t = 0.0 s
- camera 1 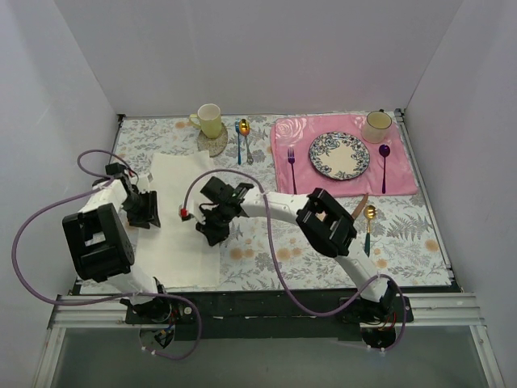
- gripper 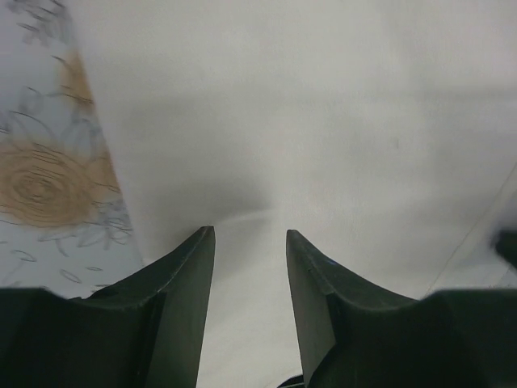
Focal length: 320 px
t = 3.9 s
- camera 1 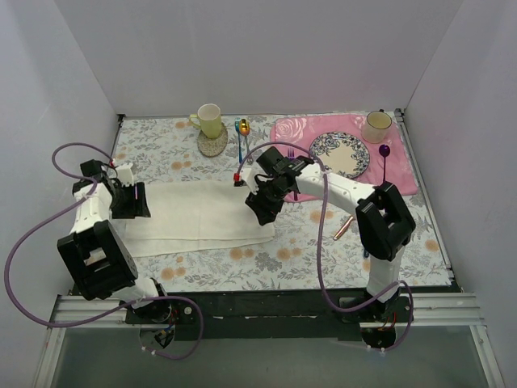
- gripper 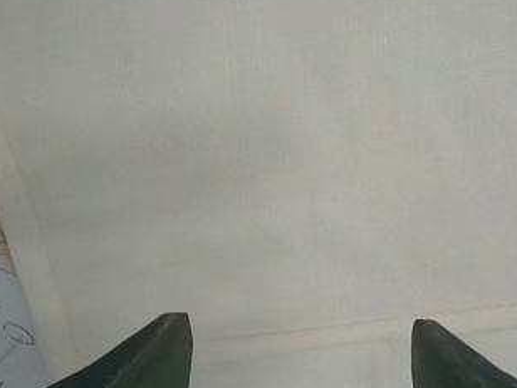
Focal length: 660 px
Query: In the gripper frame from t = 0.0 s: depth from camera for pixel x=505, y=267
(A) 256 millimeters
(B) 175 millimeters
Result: A
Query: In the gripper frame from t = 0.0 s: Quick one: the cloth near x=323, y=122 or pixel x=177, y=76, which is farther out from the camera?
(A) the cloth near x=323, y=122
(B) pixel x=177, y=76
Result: A
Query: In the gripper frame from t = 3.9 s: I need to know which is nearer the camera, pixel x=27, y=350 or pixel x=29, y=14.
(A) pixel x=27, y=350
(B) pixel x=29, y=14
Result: B
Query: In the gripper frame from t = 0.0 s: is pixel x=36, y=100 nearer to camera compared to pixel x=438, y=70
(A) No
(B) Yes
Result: B
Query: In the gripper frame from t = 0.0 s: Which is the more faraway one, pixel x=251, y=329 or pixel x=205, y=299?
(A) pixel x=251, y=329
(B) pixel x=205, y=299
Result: A
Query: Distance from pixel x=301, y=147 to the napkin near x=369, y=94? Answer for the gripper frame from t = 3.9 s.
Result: 26 millimeters.
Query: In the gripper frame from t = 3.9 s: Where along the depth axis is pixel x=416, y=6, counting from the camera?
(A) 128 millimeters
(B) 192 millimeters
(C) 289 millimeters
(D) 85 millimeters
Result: B
